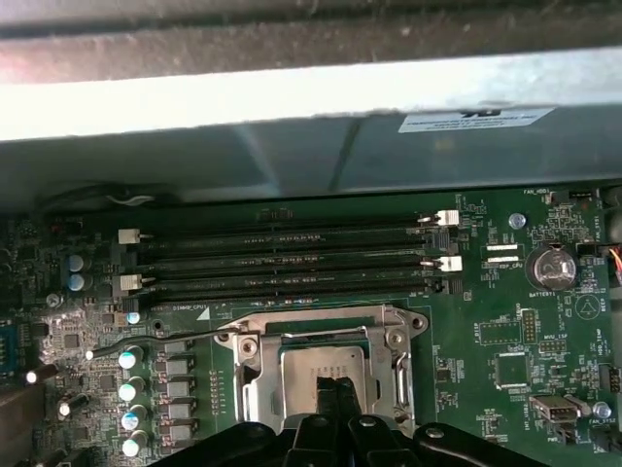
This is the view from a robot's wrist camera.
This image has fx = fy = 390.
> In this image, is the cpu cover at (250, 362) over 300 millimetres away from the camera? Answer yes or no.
No.
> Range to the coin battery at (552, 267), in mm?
181 millimetres.
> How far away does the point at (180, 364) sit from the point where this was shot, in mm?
179 millimetres.
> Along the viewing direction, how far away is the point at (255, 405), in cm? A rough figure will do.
18 centimetres.
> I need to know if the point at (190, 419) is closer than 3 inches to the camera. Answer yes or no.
No.
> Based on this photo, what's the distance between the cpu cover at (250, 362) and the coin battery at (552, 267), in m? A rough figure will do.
0.15 metres.
